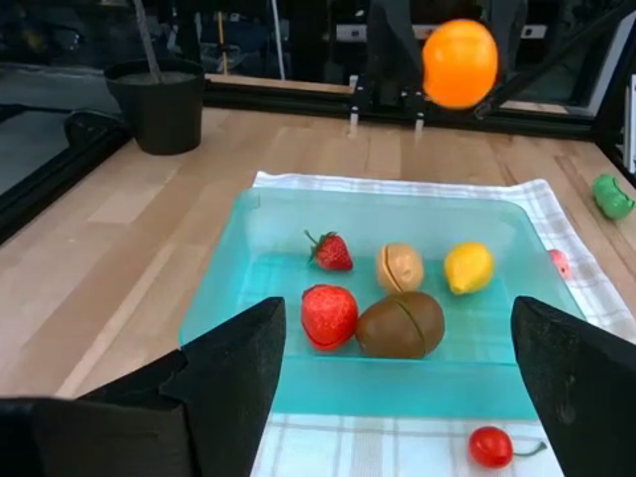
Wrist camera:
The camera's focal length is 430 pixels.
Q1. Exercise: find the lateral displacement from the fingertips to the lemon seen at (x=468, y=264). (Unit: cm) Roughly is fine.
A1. 8 centimeters right

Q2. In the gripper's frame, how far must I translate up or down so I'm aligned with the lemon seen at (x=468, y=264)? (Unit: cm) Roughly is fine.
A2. 9 centimeters down

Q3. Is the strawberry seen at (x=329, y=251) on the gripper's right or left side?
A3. Left

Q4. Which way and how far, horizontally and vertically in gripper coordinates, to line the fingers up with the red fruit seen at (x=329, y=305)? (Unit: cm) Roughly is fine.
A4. 3 centimeters left and 9 centimeters down

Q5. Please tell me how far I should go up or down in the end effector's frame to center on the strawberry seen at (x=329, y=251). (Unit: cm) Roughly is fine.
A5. 8 centimeters down

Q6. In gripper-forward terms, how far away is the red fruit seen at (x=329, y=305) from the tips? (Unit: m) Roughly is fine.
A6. 0.18 meters

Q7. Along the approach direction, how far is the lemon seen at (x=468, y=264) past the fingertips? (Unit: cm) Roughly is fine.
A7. 24 centimeters

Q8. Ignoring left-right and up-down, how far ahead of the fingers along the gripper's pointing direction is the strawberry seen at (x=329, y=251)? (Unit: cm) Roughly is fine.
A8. 27 centimeters

